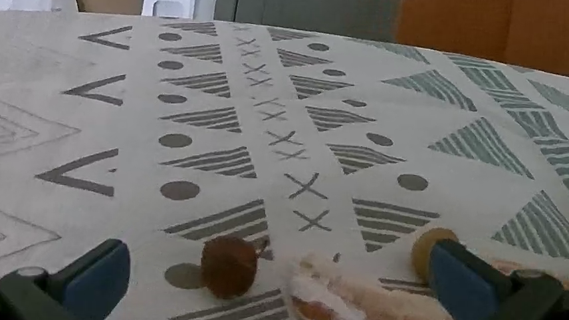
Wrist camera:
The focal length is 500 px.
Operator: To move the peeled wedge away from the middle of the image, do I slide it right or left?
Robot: Right.
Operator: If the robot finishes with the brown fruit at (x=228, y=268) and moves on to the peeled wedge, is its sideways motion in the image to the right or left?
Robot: Right.
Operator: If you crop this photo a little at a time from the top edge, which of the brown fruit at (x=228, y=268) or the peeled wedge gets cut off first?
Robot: The brown fruit.
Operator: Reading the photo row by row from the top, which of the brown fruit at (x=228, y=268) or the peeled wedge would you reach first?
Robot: The brown fruit.
